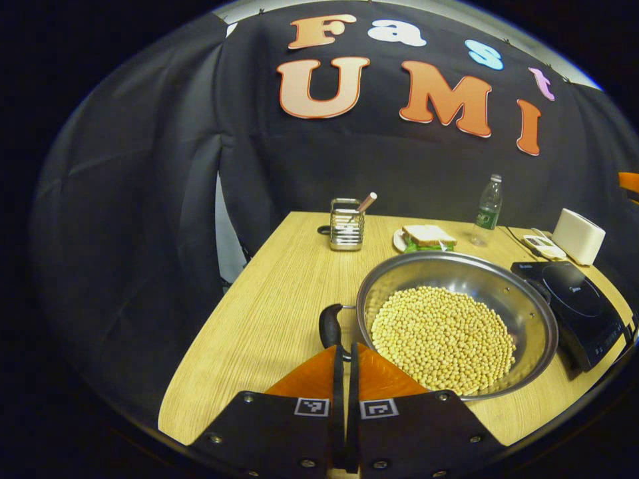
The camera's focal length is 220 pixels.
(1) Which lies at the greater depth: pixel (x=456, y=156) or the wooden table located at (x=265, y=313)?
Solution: Pixel (x=456, y=156).
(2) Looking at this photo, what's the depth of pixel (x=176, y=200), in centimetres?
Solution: Approximately 54.0 centimetres.
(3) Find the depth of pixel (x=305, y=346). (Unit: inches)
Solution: Approximately 9.1 inches.
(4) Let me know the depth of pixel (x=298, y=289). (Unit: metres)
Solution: Approximately 0.332 metres.
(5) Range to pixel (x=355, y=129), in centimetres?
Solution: Approximately 62.0 centimetres.
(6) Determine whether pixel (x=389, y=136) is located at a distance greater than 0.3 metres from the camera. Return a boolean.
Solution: True
